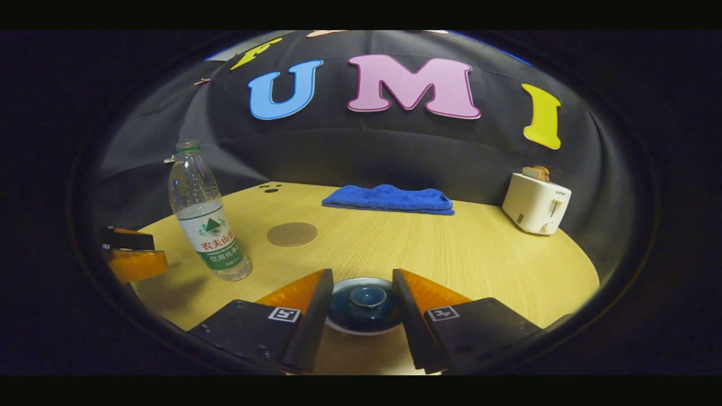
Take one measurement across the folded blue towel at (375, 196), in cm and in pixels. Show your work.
Physical span ≈ 34.4 cm
Edges: (330, 194), (451, 202)
Apparent span = √((451 - 330)² + (202 - 194)²) = 121 px
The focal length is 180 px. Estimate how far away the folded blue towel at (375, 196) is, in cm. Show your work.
Distance from the camera = focal length × physical span / apparent span = 180 × 34.4 / 121 = 51.2 cm
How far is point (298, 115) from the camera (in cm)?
51.0
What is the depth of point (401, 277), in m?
0.126
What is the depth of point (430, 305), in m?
0.083
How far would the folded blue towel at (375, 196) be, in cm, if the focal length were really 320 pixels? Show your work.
Distance from the camera = focal length × physical span / apparent span = 320 × 34.4 / 121 = 91.0 cm
